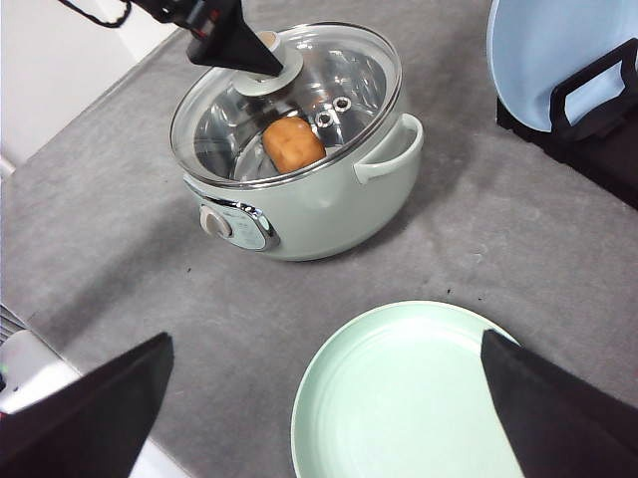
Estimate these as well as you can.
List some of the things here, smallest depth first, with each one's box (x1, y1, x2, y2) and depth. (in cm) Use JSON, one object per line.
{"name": "light green plate", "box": [291, 302, 522, 478], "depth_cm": 37.6}
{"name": "light blue plate", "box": [487, 0, 638, 131], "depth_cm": 45.0}
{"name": "black dish rack", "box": [496, 38, 638, 209], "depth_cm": 45.8}
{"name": "orange bread roll", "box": [262, 118, 326, 173], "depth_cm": 46.4}
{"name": "light green electric pot", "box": [171, 23, 424, 260], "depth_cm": 50.8}

